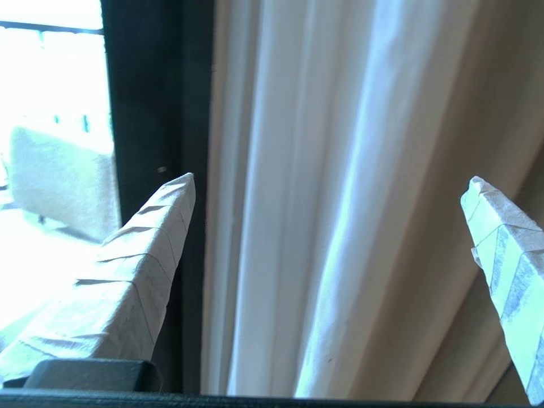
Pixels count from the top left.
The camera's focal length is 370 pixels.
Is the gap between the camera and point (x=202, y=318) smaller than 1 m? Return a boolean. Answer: True
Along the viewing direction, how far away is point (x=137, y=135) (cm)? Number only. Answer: 52.4
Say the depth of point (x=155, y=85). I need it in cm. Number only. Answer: 50.8
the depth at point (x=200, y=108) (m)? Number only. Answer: 0.524
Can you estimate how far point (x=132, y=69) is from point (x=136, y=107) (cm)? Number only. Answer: 4.9
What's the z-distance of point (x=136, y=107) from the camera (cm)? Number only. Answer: 51.0
